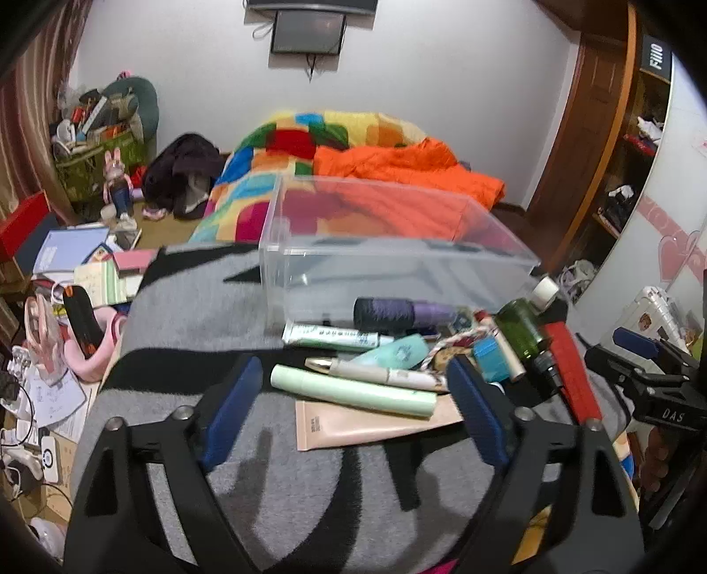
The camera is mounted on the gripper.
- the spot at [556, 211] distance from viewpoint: 177.3 centimetres.
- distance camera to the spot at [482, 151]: 179.8 centimetres.
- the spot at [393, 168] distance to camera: 62.9 centimetres.
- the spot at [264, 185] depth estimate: 62.0 centimetres.
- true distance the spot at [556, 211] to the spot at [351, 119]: 197.2 centimetres.
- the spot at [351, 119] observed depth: 83.6 centimetres.
